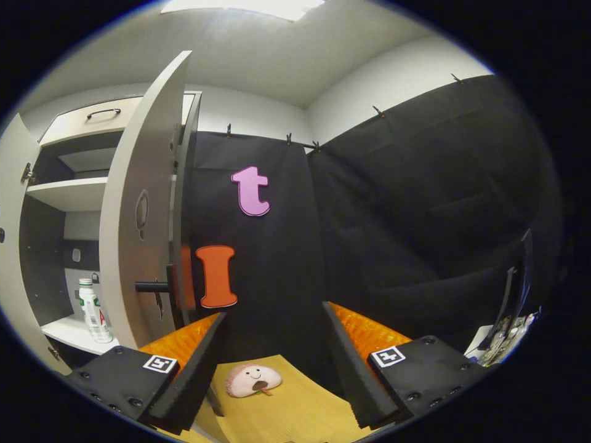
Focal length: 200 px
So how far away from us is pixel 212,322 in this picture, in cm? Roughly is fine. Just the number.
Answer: 12
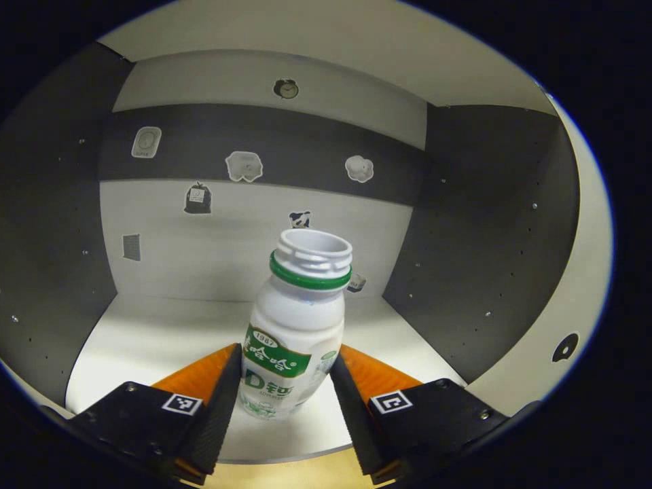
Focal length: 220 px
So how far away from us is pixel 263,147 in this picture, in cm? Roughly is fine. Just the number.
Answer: 23
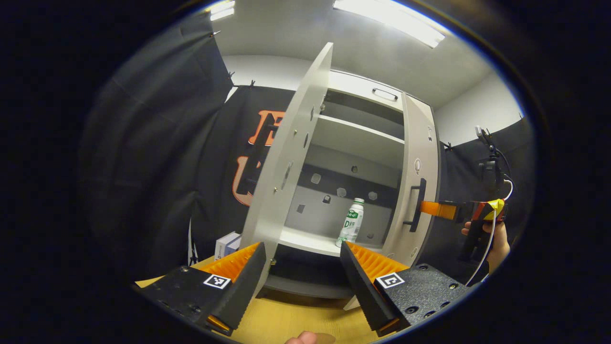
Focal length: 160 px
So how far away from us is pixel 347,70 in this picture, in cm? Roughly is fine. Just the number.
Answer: 137
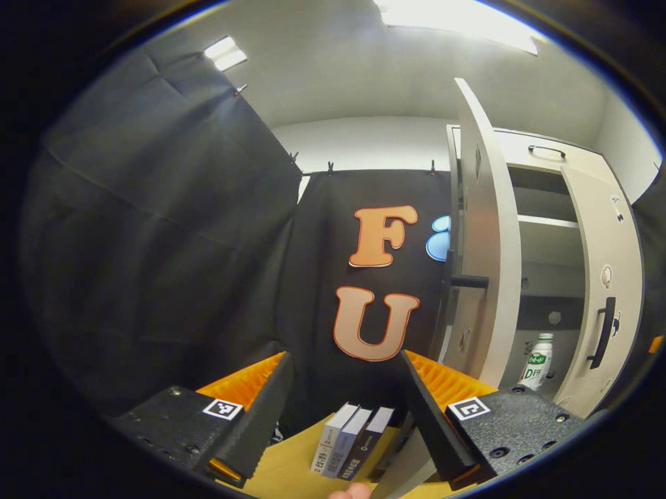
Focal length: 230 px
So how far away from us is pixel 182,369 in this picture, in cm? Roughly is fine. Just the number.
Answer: 41
